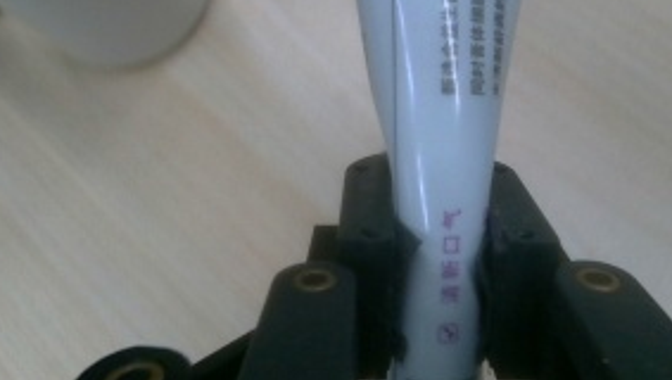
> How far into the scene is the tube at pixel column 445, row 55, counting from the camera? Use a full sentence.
The camera sees the tube at pixel column 445, row 55 at a depth of 6.8 centimeters.
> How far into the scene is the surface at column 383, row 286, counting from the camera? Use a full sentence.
The camera sees the surface at column 383, row 286 at a depth of 7.4 centimeters.
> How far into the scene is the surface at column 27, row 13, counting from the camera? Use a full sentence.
The camera sees the surface at column 27, row 13 at a depth of 16.3 centimeters.
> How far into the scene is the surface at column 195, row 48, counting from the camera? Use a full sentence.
The camera sees the surface at column 195, row 48 at a depth of 21.2 centimeters.
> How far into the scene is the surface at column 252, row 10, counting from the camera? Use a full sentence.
The camera sees the surface at column 252, row 10 at a depth of 21.2 centimeters.
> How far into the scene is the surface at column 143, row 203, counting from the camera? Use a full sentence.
The camera sees the surface at column 143, row 203 at a depth of 20.4 centimeters.
